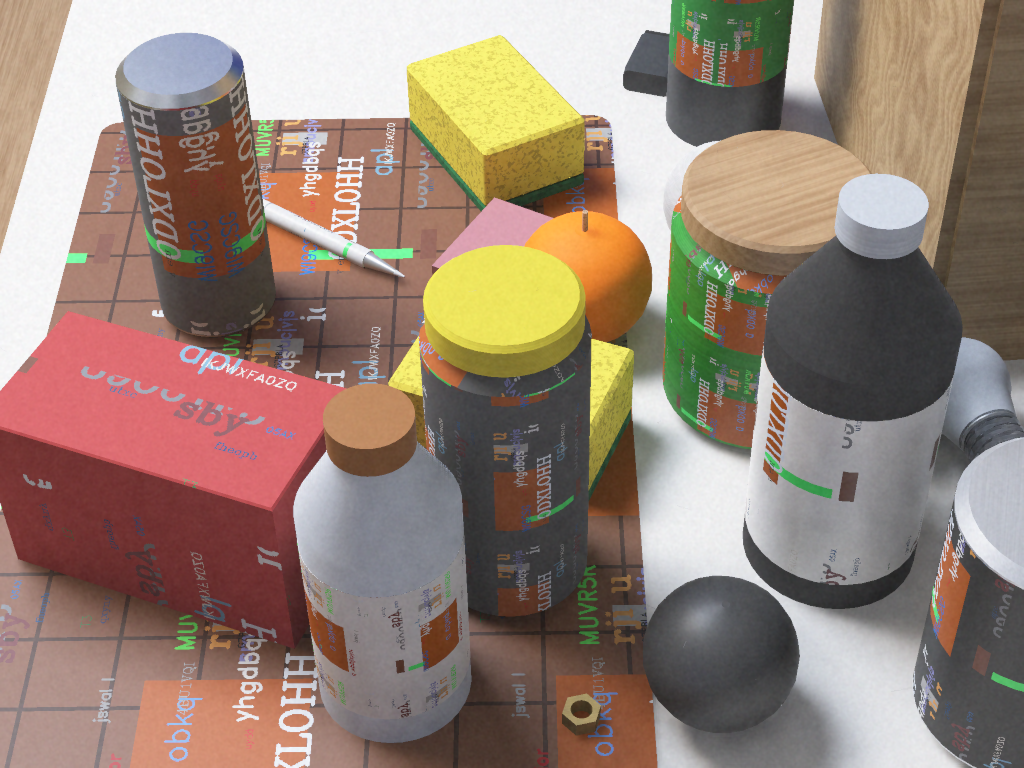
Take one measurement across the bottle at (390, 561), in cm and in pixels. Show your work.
Actual size ≈ 5.6 cm
Opposite edges: (301, 568), (464, 557)
Size in the image = √((464 − 301)² + (568 − 557)²) = 163 px
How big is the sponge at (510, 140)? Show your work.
Actual size ≈ 9.5 cm
Opposite edges: (438, 55), (556, 193)
Size in the image = √((556 − 438)² + (193 − 55)²) = 182 px
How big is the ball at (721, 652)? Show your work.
Actual size ≈ 5.5 cm
Opposite edges: (721, 576), (721, 732)
Size in the image = 732 − 576 = 156 px
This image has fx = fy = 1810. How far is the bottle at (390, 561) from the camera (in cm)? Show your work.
Distance from the camera = focal length × actual size / size in the image = 1810 × 5.6 / 163 = 62.2 cm
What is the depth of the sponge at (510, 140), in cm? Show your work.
Distance from the camera = focal length × actual size / size in the image = 1810 × 9.5 / 182 = 94.5 cm
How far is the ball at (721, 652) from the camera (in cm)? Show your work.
Distance from the camera = focal length × actual size / size in the image = 1810 × 5.5 / 156 = 63.8 cm
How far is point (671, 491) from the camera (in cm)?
75.6
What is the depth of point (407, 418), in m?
0.587
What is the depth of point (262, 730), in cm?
67.2
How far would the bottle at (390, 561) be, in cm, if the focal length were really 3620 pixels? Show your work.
Distance from the camera = focal length × actual size / size in the image = 3620 × 5.6 / 163 = 124.4 cm
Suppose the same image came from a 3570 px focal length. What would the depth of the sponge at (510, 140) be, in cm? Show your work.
Distance from the camera = focal length × actual size / size in the image = 3570 × 9.5 / 182 = 186.3 cm
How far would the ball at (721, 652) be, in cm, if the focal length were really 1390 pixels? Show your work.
Distance from the camera = focal length × actual size / size in the image = 1390 × 5.5 / 156 = 49.0 cm
